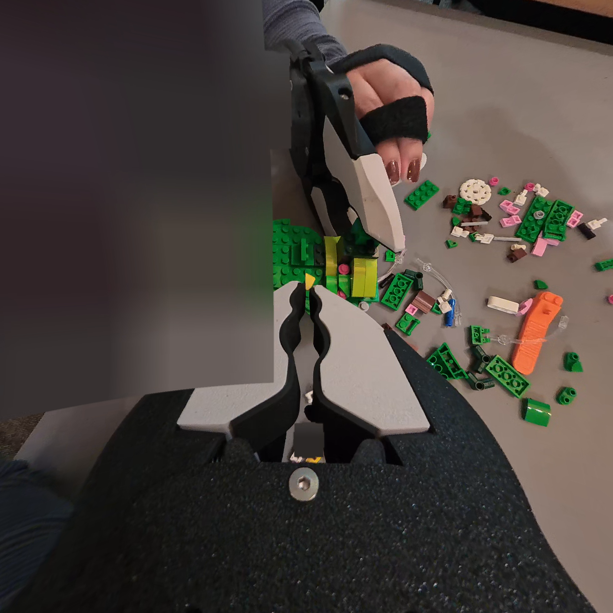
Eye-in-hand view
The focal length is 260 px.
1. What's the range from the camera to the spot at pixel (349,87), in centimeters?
Approximately 14.4 cm.
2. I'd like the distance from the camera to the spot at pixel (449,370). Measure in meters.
0.206 m or so.
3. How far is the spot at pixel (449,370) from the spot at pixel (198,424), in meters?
The distance is about 0.202 m.
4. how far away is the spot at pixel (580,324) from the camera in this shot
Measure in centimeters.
Somewhere near 21.7 cm.
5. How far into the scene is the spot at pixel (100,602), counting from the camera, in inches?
Depth: 1.4 in.
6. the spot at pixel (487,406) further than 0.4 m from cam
no
